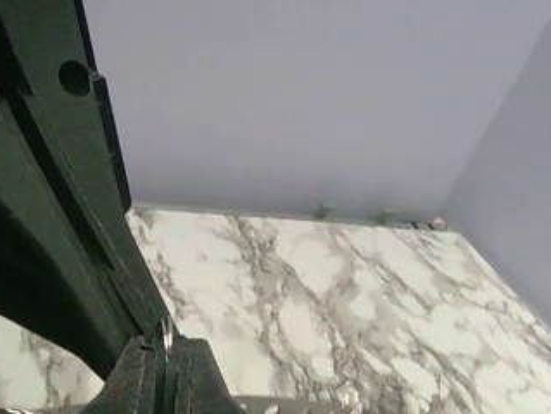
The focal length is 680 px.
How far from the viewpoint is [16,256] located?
0.165 m

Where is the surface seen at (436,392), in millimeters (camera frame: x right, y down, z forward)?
(158, 184, 673)

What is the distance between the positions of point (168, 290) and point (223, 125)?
246mm

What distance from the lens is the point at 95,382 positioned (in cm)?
53.1

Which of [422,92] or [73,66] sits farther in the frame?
[422,92]

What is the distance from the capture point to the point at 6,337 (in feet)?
1.756

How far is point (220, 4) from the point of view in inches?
29.12

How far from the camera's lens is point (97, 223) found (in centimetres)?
15.9

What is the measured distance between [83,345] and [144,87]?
624mm

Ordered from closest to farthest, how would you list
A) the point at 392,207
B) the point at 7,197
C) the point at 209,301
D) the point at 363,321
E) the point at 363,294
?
the point at 7,197
the point at 209,301
the point at 363,321
the point at 363,294
the point at 392,207

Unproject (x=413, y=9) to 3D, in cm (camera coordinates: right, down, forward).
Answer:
(16.0, -23.0, 83.6)

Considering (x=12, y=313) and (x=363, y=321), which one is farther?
(x=363, y=321)

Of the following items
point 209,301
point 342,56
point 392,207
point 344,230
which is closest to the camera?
point 209,301

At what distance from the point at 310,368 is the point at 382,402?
0.243 feet

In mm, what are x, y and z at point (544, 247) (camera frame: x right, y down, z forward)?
(340, 53, 896)

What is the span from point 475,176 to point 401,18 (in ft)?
0.920

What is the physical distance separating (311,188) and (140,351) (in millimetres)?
810

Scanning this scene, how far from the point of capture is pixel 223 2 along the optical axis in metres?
0.740

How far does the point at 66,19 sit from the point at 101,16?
0.565m

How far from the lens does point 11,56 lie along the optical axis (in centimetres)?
15.8

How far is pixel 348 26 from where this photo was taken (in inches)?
32.09

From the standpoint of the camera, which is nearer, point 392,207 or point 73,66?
point 73,66

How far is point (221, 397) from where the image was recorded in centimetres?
10.2
